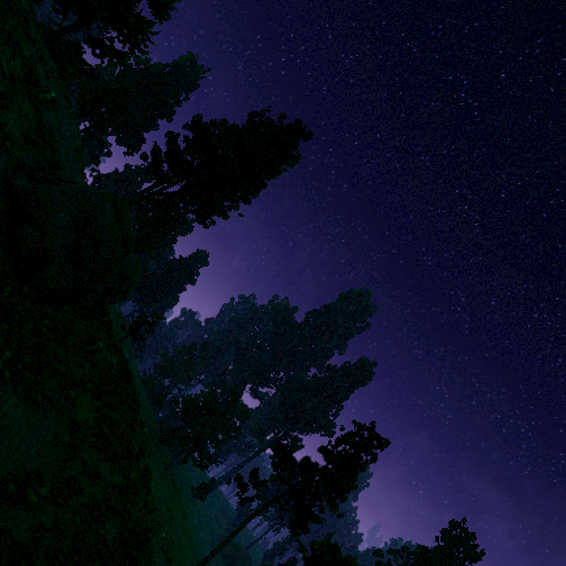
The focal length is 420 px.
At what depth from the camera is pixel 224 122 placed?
204 feet

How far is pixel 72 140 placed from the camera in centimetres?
1811

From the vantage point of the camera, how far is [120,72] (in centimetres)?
7208

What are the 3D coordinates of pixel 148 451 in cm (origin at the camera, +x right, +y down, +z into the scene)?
(-596, 746, 1727)

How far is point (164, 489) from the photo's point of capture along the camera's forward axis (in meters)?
43.0

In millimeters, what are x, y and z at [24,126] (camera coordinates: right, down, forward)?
(-8016, -4689, 13206)

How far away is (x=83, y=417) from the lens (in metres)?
12.9

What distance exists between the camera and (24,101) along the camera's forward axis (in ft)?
43.9

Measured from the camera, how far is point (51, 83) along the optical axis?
17460mm

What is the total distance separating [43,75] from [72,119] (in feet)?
8.21

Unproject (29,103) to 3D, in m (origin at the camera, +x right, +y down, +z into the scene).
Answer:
(-8.10, -5.53, 13.71)

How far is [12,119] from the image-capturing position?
1264cm

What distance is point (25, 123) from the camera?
13290 millimetres
